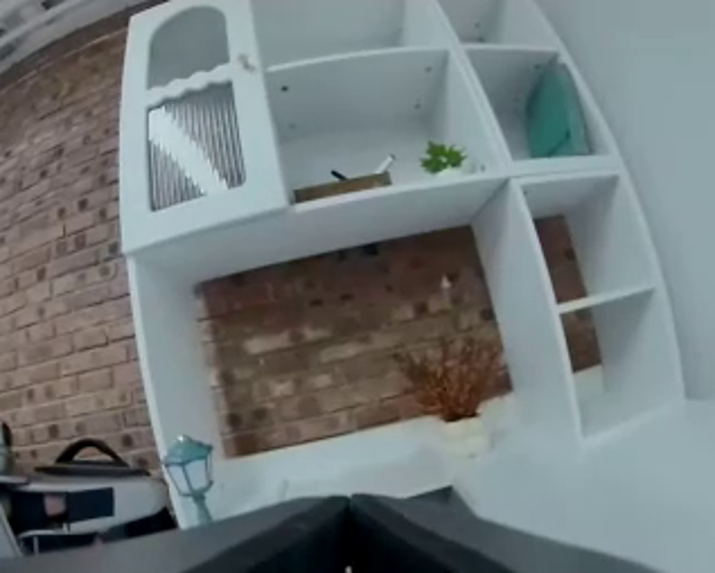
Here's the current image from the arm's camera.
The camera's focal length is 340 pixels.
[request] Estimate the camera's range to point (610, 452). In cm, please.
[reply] 44.6cm.
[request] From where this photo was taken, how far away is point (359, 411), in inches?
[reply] 31.1in.
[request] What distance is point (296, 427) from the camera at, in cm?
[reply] 77.5cm.
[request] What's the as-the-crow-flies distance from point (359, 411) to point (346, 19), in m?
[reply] 1.031m.
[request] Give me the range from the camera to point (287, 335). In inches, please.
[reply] 32.3in.
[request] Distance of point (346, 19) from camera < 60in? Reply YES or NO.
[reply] YES.
